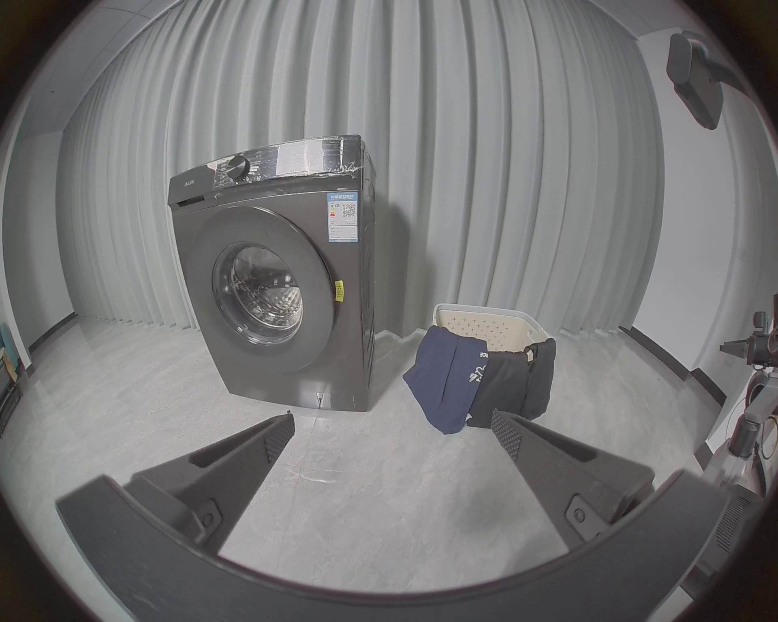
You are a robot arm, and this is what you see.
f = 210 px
Q1. Should a rope on the basket at (506, 331) be pulled leftwards to centre it in the frame?
A1. yes

Q2. Hit the basket at (506, 331) sideways toward the farthest side edge of the frame. Which way is that, left or right?
A2. left

